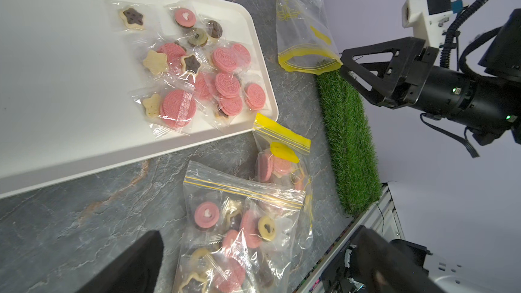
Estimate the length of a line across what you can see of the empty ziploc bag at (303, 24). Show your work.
Actual size ≈ 13.4 cm
Edges: (275, 27), (327, 23)
Apparent size = √((327 − 275)² + (27 − 23)²) = 52 px
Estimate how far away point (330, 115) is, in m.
0.492
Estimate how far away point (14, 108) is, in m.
0.193
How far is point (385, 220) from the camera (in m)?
0.598
